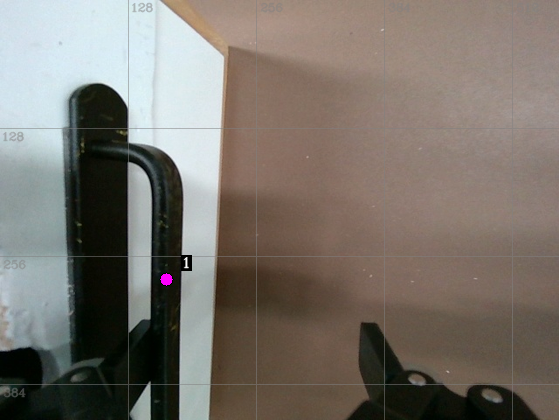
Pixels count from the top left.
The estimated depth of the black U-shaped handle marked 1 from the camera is five inches.
